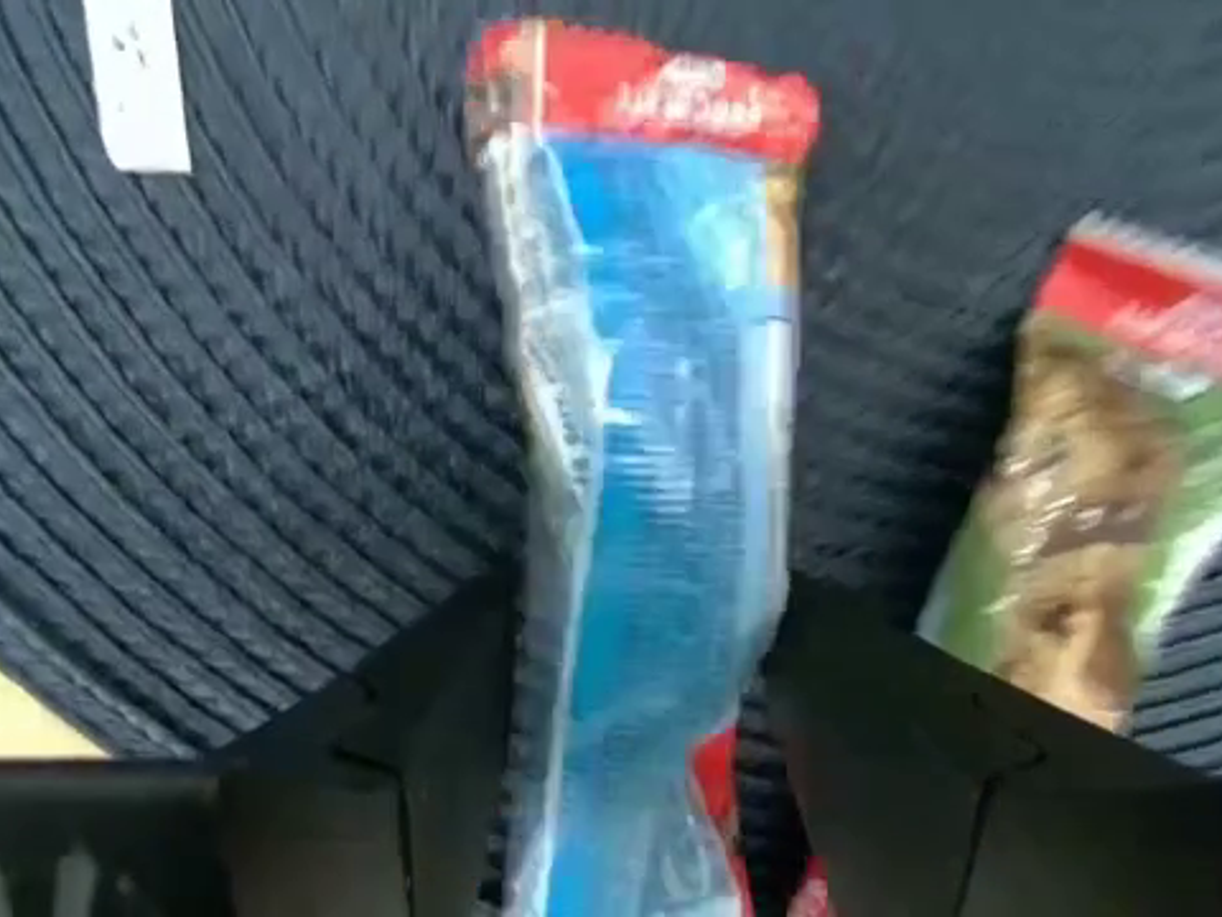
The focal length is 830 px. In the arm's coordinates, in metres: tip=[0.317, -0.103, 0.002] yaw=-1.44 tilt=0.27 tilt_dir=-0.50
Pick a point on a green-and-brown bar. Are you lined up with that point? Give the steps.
Green-and-brown bar: at (1126, 485)
Spot straight below the gripper: (644, 610)
Error right in the image ≈ 0.060 m
Error up in the image ≈ 0.017 m
Image right, in the arm's axes = (cos(yaw), sin(yaw)) = (cos(-1.44), sin(-1.44)) = (0.130, -0.991)
Image up, in the arm's axes = (-sin(yaw), cos(yaw)) = (0.991, 0.130)
Move = error right · image right + error up · image up = 0.060 · (0.130, -0.991) + 0.017 · (0.991, 0.130) = (0.025, -0.057) m
Target = tip + move = (0.317, -0.103) + (0.025, -0.057) = (0.342, -0.160) m
Length of the move = √(0.025² + (-0.057)²) = 0.062 m
Lined up (within 0.02 m)? 0.062 ≥ 0.02, so no
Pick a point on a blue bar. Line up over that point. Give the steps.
Blue bar: at (655, 436)
Spot straight below the gripper: (644, 610)
Error right in the image ≈ -0.003 m
Error up in the image ≈ 0.025 m
Image right, in the arm's axes = (cos(yaw), sin(yaw)) = (cos(-1.44), sin(-1.44)) = (0.130, -0.991)
Image up, in the arm's axes = (-sin(yaw), cos(yaw)) = (0.991, 0.130)
Move = error right · image right + error up · image up = -0.003 · (0.130, -0.991) + 0.025 · (0.991, 0.130) = (0.024, 0.006) m
Target = tip + move = (0.317, -0.103) + (0.024, 0.006) = (0.341, -0.097) m
Length of the move = √(0.024² + 0.006²) = 0.025 m
Lined up to begin with (within 0.02 m)? 0.025 ≥ 0.02, so no
